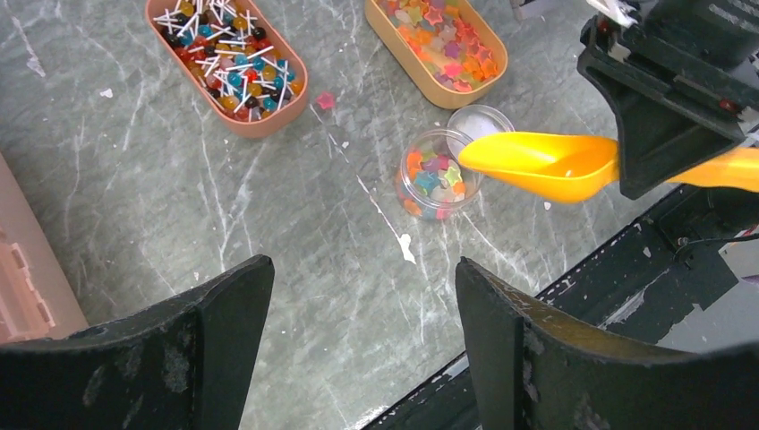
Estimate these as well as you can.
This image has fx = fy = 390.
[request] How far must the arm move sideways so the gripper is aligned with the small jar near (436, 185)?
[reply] Right: 2.6 inches
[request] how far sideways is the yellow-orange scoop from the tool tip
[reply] Right: 5.7 inches
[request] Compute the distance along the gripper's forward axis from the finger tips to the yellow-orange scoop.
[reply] ~5.4 inches
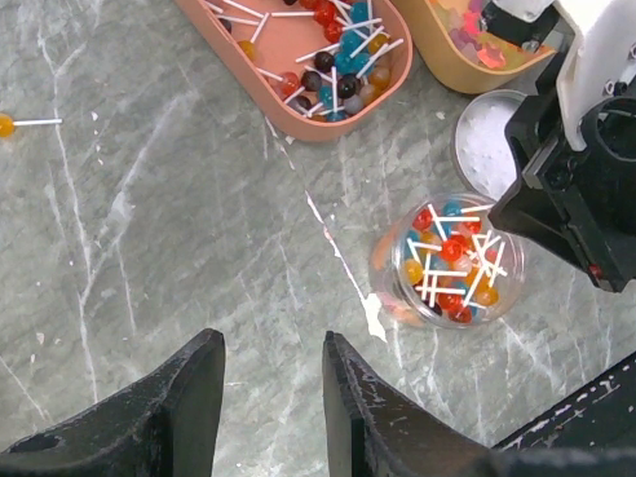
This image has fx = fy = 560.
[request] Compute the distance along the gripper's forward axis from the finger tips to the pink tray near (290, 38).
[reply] ~11.2 inches
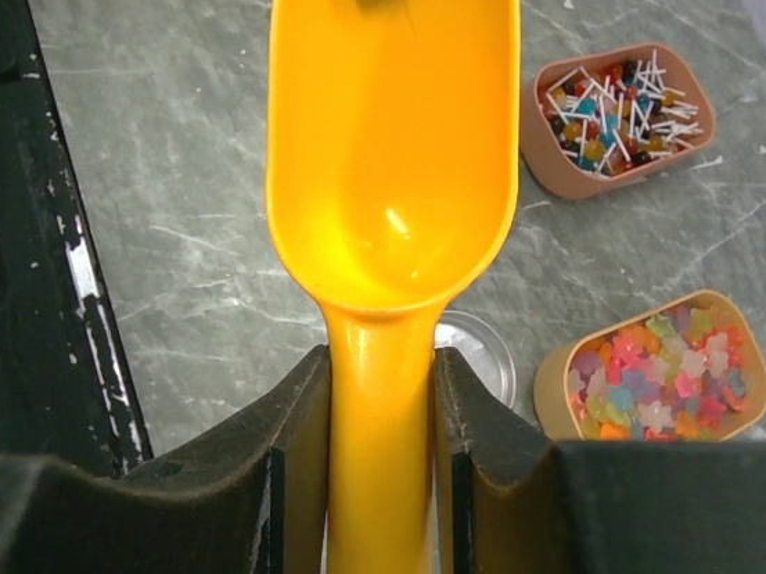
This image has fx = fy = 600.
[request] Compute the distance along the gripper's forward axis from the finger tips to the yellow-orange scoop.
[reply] ~2.4 inches
